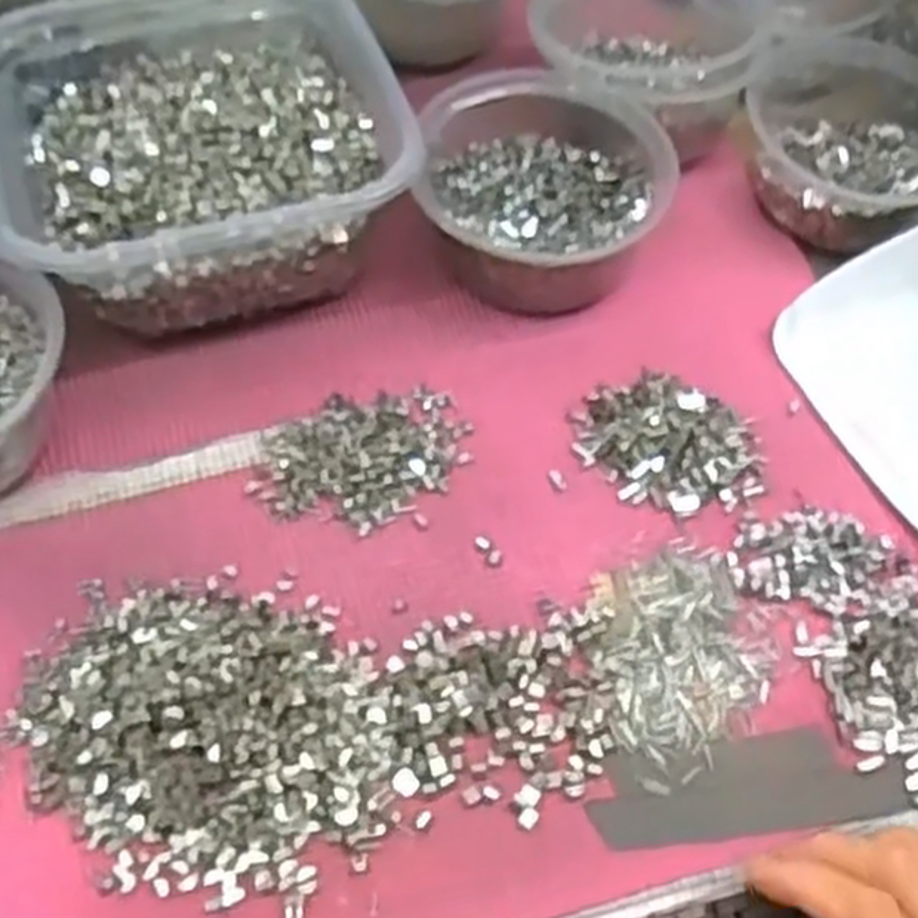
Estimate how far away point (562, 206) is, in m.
0.51
